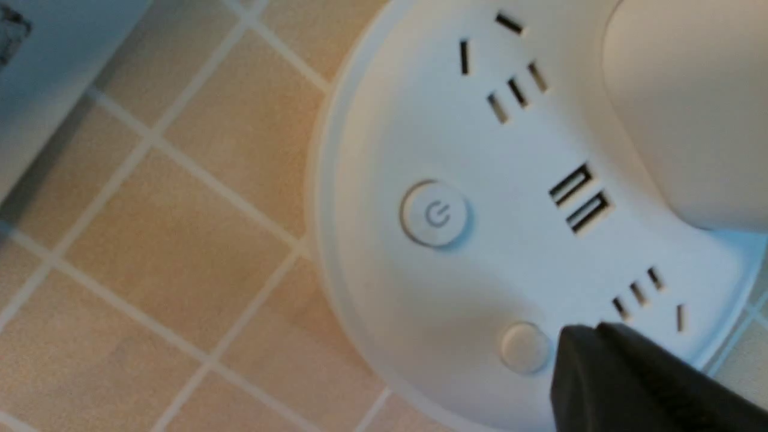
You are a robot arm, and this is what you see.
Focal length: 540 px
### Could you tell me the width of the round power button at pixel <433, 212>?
1.6 centimetres wide.

